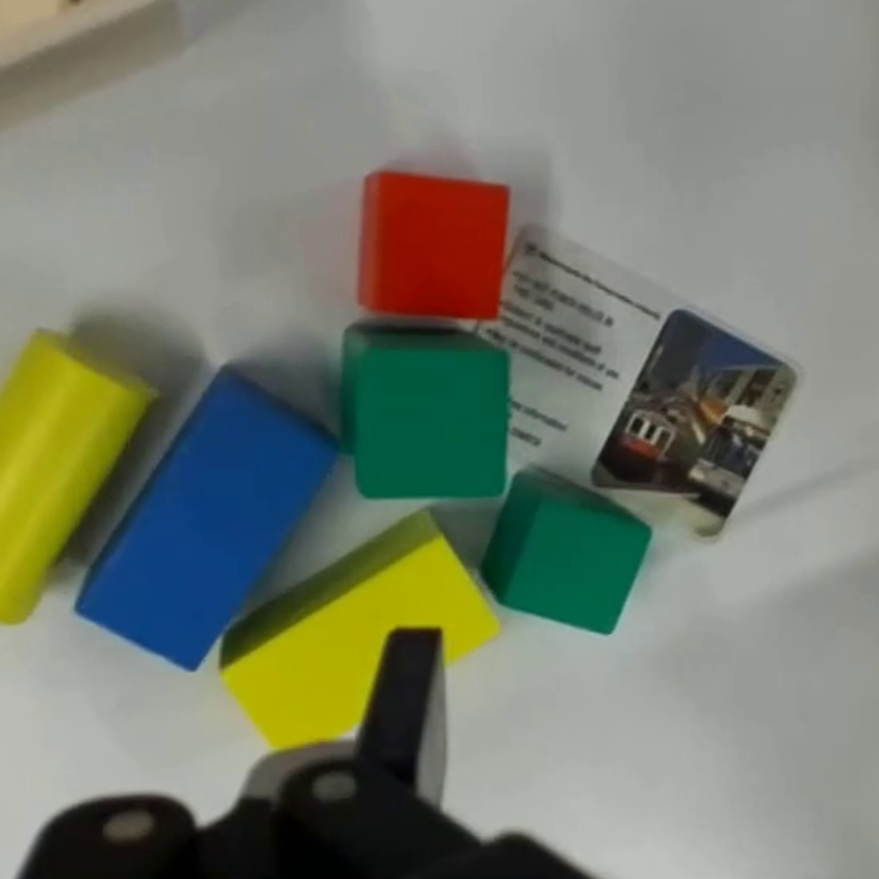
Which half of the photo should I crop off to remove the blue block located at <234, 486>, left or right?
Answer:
left
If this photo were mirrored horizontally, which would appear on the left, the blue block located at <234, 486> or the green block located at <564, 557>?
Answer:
the green block
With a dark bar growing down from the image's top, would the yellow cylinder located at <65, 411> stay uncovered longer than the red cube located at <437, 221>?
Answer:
yes
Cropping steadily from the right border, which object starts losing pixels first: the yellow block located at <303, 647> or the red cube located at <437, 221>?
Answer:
the red cube
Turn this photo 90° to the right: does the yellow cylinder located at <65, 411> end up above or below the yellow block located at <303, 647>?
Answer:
above
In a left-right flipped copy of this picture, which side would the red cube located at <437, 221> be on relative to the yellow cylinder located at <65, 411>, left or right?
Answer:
left
